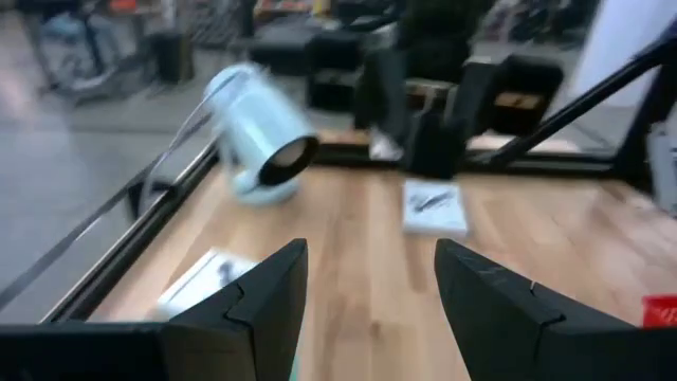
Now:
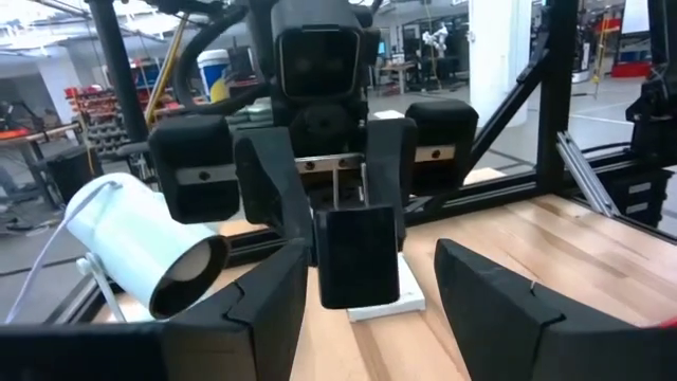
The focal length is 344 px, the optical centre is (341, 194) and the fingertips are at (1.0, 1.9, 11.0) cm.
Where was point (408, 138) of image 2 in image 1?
[496, 82]
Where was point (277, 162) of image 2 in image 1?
[391, 78]
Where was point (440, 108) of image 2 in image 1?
[535, 63]
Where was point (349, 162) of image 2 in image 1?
[443, 92]
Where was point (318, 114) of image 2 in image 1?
[433, 47]
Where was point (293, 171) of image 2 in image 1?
[400, 89]
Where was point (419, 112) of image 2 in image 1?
[514, 62]
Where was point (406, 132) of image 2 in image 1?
[495, 77]
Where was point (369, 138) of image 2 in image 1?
[465, 75]
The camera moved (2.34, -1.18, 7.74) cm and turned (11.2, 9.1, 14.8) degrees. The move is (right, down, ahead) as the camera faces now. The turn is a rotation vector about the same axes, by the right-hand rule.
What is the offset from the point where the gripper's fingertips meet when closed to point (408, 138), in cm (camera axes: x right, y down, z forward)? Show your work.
Match in image 1: (496, 82)
Lens distortion: small
Without the rotation = (496, 82) rotated by (-11.2, -9.1, -14.8) degrees = (407, 130)
Parallax in y = 130 - 138 = -8 px, too small to triangulate
Estimated depth ≈ 19.0 cm
Right of the camera = (x - centre x) · depth / focal length = (408 - 341) · 19.0 / 344 = 3.7 cm
Down from the camera = (y - centre y) · depth / focal length = (138 - 194) · 19.0 / 344 = -3.1 cm
Offset = (right, down, depth) - fingertips = (3.7, -3.1, 19.0) - (1.0, 1.9, 11.0) = (2.7, -5.0, 8.0) cm
Between the fingers? no
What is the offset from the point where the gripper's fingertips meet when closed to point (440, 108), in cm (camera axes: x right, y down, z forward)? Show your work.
Match in image 1: (535, 63)
Lens distortion: small, but the point shifts too little to triangulate reliably
Estimated depth ≈ 20.6 cm
Right of the camera = (x - centre x) · depth / focal length = (440 - 341) · 20.6 / 344 = 5.9 cm
Down from the camera = (y - centre y) · depth / focal length = (108 - 194) · 20.6 / 344 = -5.2 cm
Offset = (right, down, depth) - fingertips = (5.9, -5.2, 20.6) - (1.0, 1.9, 11.0) = (4.9, -7.1, 9.6) cm
Between the fingers? no
